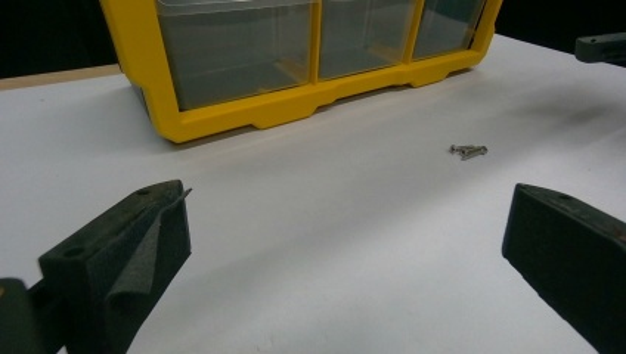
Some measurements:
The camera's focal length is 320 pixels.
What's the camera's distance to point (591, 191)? It's 22.9 centimeters away.
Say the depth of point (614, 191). Maybe 23.0 centimeters.
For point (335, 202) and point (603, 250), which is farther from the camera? It would be point (335, 202).
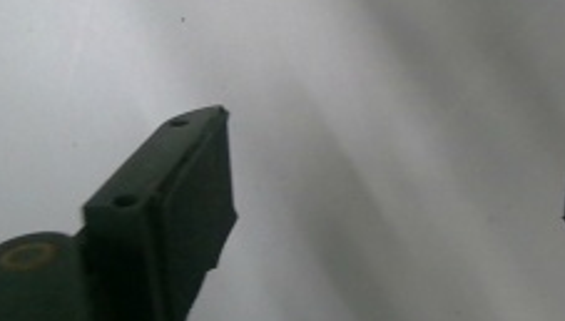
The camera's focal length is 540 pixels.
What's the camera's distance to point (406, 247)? It's 14.3 centimeters away.
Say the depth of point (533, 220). Maybe 14.0 centimeters.
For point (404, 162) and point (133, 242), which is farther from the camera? It would be point (404, 162).
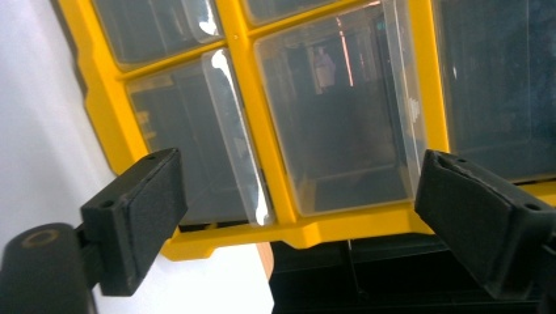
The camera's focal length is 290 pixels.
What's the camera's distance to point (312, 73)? It's 16.0 centimeters away.
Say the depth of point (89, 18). Maybe 17.5 centimeters.
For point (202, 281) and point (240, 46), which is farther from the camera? It would be point (202, 281).
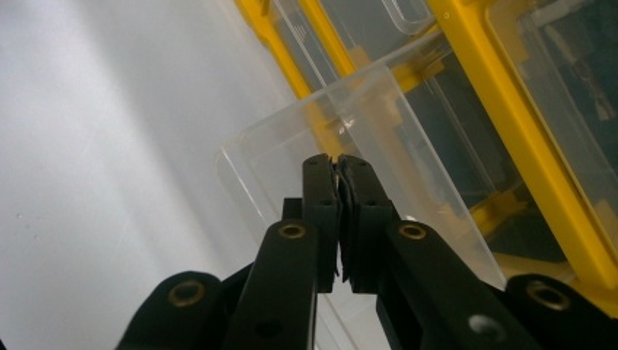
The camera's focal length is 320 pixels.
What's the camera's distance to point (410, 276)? It's 6.2 centimeters away.
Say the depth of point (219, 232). Maybe 29.7 centimeters.
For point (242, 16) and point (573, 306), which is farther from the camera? It would be point (242, 16).
